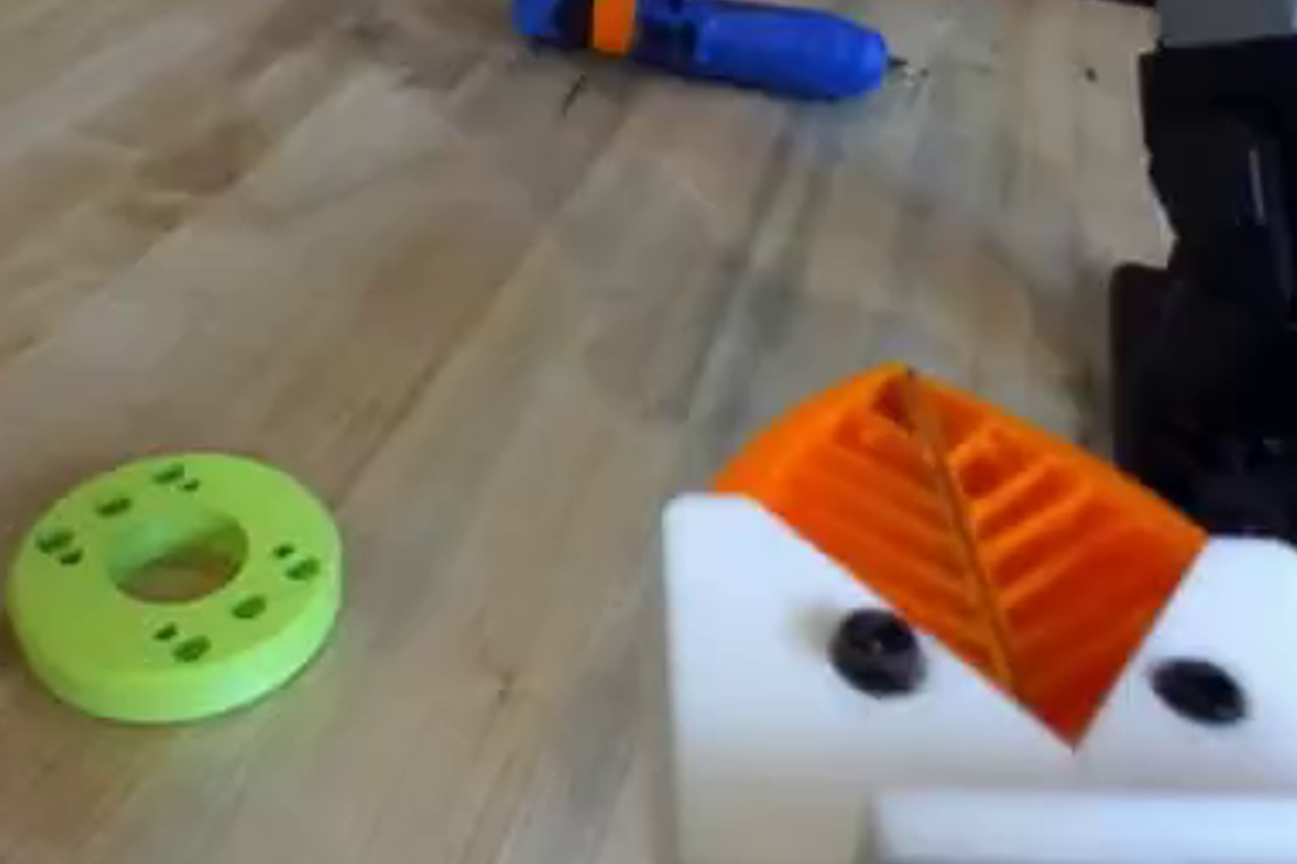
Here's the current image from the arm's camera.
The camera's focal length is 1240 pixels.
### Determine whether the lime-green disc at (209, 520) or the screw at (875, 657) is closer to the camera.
That's the screw.

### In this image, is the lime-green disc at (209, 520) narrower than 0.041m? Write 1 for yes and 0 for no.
0

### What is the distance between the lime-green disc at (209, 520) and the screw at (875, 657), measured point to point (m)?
It's about 0.289m.

